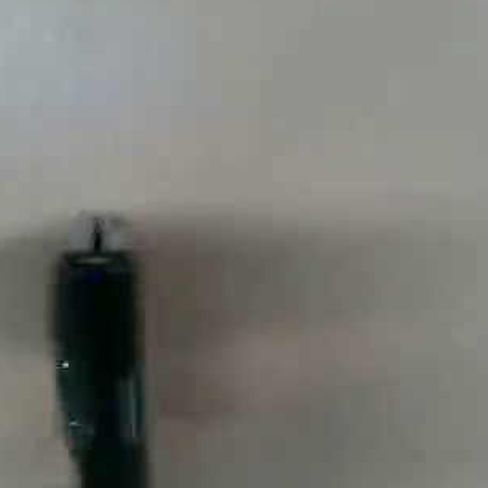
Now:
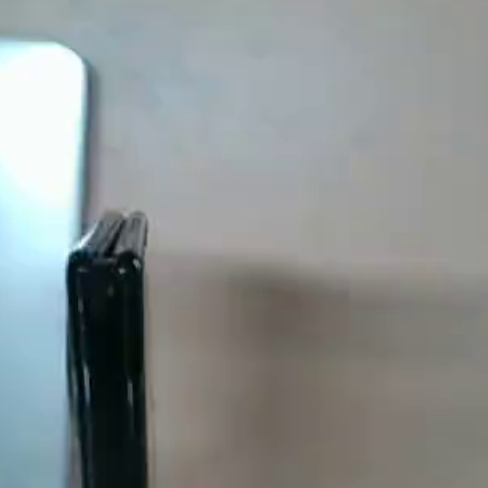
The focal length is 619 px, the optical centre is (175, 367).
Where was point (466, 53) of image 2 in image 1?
out of view
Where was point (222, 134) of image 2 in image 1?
out of view
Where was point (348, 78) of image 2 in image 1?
out of view
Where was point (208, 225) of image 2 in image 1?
out of view
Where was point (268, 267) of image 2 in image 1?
out of view
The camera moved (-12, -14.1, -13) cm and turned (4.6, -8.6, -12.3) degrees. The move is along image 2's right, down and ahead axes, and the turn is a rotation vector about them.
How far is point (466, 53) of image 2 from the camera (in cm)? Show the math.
Same point in image 1: out of view, so can't triangulate
Estimated depth: about 23.4 cm
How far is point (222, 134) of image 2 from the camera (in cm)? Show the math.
Same point in image 1: out of view, so can't triangulate
Estimated depth: about 25.1 cm
